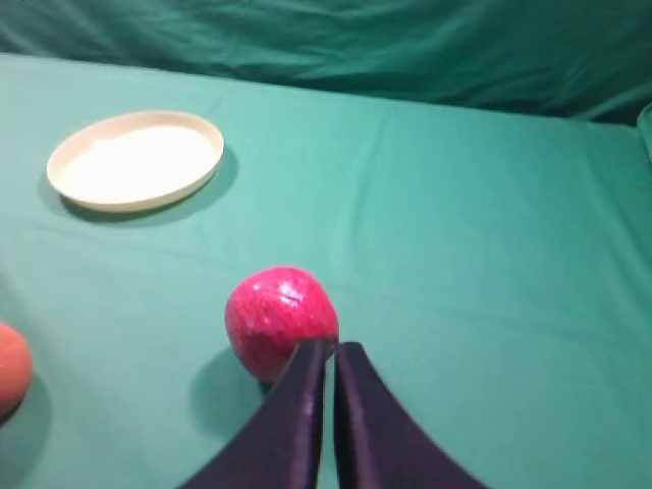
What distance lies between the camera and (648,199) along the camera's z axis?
519 mm

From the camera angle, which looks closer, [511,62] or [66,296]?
[66,296]

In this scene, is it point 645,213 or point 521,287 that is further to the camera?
point 645,213

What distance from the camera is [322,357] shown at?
0.11m

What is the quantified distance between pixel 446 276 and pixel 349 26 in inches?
15.98

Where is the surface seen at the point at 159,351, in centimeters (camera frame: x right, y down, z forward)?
(-12.7, 8.9, 38.8)

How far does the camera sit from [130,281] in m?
0.44

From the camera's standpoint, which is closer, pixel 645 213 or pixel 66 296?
pixel 66 296

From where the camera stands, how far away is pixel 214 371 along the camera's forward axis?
375 mm

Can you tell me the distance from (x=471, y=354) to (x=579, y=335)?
88 millimetres

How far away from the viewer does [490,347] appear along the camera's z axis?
1.269 ft

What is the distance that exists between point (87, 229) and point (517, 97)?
0.56 m

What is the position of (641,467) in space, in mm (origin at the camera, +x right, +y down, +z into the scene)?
(201, 147, 321)

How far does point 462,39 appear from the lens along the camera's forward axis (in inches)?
25.83

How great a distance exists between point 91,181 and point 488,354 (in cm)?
43.6

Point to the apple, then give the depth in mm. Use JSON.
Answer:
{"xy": [280, 321], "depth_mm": 318}

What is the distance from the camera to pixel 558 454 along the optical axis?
0.33 m

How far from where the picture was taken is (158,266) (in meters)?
0.46
